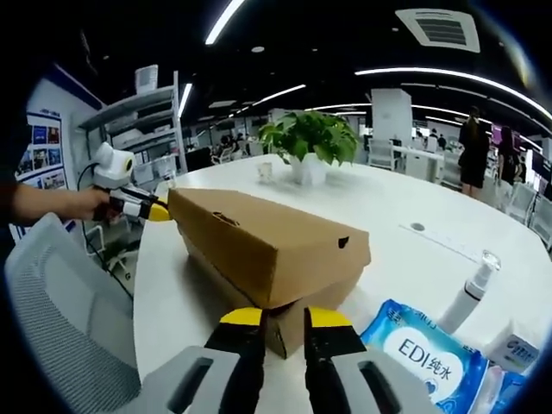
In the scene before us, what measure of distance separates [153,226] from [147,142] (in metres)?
2.03

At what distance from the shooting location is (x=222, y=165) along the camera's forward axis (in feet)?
4.91

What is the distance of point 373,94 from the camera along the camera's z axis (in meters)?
4.11

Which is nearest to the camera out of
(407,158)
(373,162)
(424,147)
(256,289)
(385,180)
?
(256,289)

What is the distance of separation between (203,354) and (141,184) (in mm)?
2403

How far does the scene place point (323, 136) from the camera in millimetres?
583

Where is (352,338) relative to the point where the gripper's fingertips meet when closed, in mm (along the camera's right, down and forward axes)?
(20, -2, -61)

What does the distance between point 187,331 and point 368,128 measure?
622.4 centimetres

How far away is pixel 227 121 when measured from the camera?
220.73 inches

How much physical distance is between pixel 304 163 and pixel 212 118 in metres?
6.42

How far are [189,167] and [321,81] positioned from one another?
441.7 cm

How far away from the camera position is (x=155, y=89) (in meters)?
1.26

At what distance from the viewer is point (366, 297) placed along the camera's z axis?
223 mm

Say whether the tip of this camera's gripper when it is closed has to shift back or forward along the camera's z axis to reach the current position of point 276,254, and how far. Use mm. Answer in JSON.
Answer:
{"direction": "back", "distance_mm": 36}

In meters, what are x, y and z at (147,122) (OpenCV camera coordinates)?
(-2.692, -1.955, 2.424)

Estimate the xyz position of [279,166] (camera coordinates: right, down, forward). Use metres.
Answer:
(-0.029, -0.357, 1.139)

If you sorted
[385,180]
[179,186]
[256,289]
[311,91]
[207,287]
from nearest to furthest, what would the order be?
[256,289] < [207,287] < [385,180] < [179,186] < [311,91]

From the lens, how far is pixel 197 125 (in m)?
5.30

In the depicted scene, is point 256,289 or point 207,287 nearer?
point 256,289

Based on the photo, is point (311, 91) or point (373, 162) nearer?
point (373, 162)

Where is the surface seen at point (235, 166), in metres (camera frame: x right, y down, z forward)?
(-0.365, -0.412, 1.301)

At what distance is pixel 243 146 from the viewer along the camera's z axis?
5644 mm

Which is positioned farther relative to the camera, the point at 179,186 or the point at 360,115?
the point at 360,115

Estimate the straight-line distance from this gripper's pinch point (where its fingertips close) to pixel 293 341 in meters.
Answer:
0.06

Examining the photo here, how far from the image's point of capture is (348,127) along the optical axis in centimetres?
59.9

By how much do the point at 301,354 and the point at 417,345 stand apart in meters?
0.12

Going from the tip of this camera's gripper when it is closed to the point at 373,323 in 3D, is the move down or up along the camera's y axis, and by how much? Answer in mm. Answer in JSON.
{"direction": "down", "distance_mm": 48}
